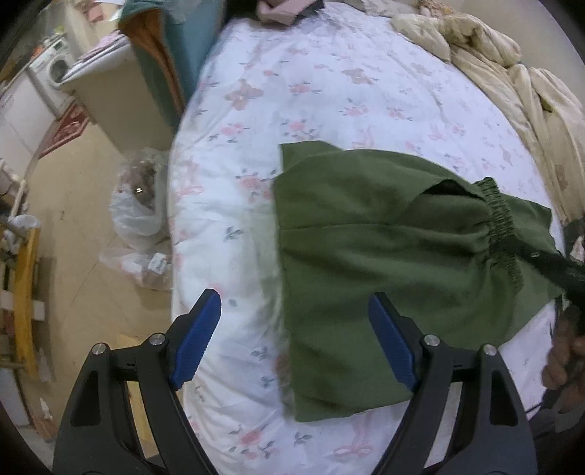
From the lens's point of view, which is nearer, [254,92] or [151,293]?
[254,92]

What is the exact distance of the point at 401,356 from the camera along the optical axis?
0.228 ft

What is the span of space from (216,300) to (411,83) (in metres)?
0.559

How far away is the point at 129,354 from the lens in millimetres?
59

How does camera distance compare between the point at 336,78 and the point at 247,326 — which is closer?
the point at 247,326

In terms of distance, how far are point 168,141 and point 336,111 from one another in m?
0.535

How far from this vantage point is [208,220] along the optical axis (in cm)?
22.9

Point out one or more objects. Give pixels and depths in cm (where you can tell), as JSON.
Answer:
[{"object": "rumpled cream quilt", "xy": [512, 65]}, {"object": "cabinet", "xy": [109, 99]}, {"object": "teal headboard", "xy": [171, 47]}, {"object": "floral bed sheet", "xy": [329, 95], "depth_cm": 32.6}, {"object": "elastic waistband", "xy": [500, 226]}]

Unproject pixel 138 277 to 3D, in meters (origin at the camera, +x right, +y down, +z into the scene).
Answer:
(-0.466, 0.129, 0.552)

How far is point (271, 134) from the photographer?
0.285 m

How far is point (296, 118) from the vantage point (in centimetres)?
30.0

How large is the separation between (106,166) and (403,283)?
4.137ft

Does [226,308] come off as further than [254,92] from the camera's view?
No

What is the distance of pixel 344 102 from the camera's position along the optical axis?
1.064 feet

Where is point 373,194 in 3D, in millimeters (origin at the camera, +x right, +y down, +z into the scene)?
(58, -30, 156)

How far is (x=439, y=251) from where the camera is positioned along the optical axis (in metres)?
0.166

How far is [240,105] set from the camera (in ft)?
0.971

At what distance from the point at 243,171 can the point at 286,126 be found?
0.098 meters
